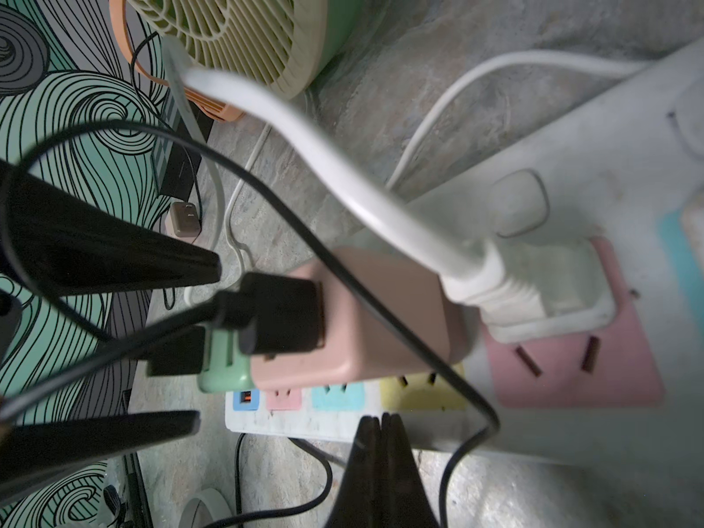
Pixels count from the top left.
1. checking depth order, the long white pastel-socketed power strip at (584, 150) or the spot at pixel (406, 423) nearer the camera?
long white pastel-socketed power strip at (584, 150)
2. How far does the camera sit from the spot at pixel (335, 396) (centimetres)? Digits only.
12.6
3. Does the spot at pixel (72, 335) lie beyond 90cm of the camera? Yes or no?
No
4. Which is nearest the camera out of the spot at pixel (633, 501) and the spot at pixel (60, 108)?
spot at pixel (633, 501)
5. depth from camera for the spot at pixel (118, 144)
(in centimetres) Digits only.
55.8
6. I need to know if the spot at pixel (406, 445) is closer than 10cm to the camera. Yes or no?
Yes
